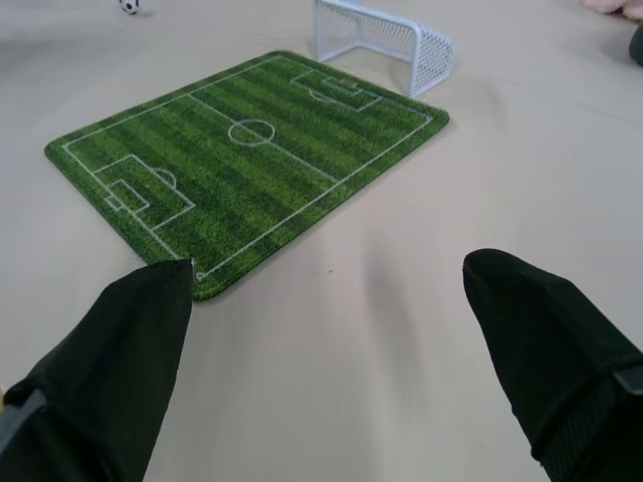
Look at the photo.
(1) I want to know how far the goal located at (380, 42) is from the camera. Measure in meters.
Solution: Somewhere near 0.387 meters.
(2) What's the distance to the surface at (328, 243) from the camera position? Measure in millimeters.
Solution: The camera is 216 millimeters from the surface at (328, 243).
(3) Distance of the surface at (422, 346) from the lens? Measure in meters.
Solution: It's 0.171 meters away.
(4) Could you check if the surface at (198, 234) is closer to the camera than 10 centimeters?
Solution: No.
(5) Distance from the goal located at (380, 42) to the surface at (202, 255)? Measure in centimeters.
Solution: Straight line: 29.5 centimeters.
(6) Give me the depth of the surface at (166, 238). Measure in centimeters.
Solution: The depth is 22.1 centimeters.
